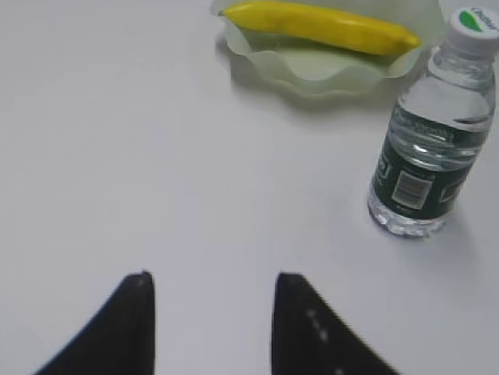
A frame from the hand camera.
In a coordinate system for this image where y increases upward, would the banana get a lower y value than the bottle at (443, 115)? no
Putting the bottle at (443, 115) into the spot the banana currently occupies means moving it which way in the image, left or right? left
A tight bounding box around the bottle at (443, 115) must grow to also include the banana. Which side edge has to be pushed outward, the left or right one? left
